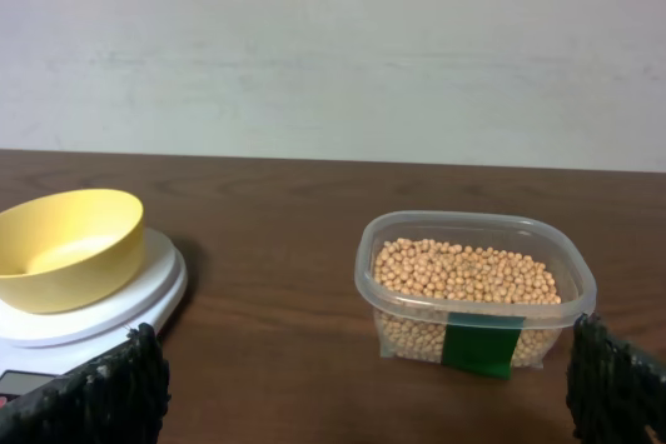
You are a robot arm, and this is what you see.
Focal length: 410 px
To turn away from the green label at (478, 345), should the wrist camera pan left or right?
Left
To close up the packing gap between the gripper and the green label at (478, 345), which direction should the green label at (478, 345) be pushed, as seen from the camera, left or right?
Left
